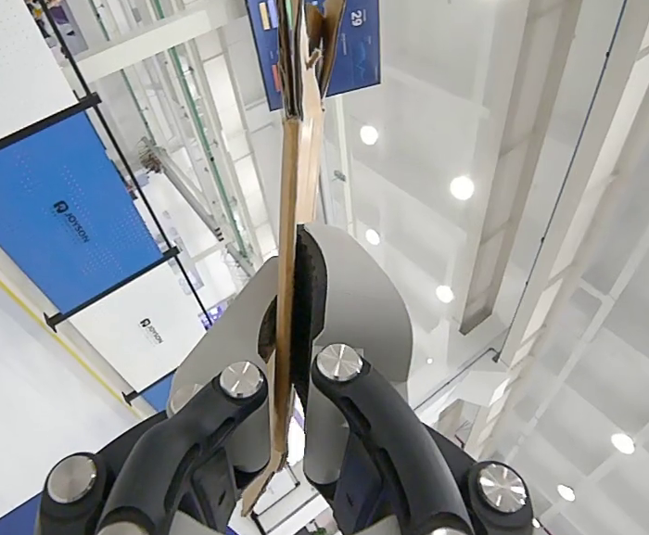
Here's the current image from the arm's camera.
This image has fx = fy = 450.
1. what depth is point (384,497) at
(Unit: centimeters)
~8 cm
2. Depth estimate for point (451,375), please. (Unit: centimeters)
~511 cm
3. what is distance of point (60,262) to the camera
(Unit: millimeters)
~3234 mm
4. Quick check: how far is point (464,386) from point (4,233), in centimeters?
~465 cm
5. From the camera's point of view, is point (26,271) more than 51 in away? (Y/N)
Y
